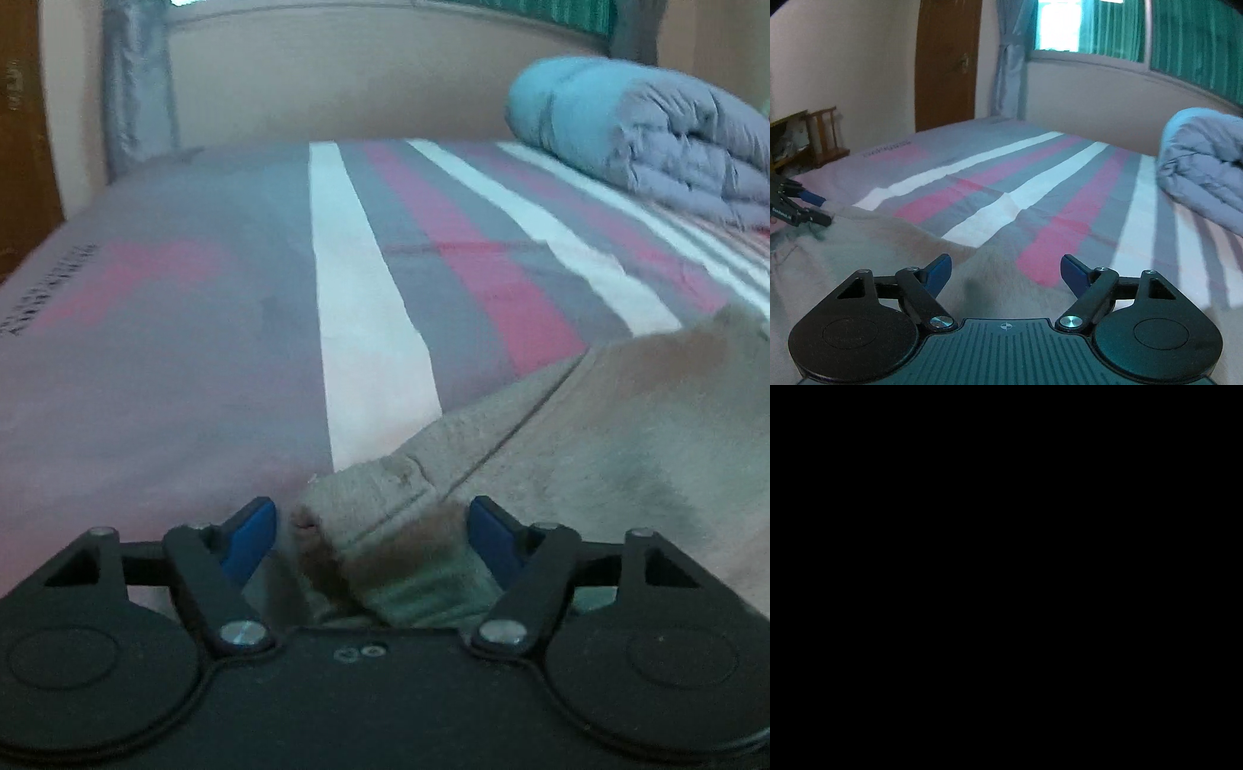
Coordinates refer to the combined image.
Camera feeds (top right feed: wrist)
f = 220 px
How far into the scene is the door at <947, 59>, counting from the camera? about 1.541 m
Now find how far the spot at <906, 51> is from the spot at <1023, 161>. about 2.077 m
Estimate how far from the lens the bed at <1035, 183> is. about 0.423 m
Is the spot at <1023, 161> in front of the spot at <906, 51>, as seen from the camera? Reply YES or NO. YES
What is the distance between the camera and the spot at <988, 36>? about 1.297 m
How far does the camera sit from the spot at <1092, 255>? about 0.253 m
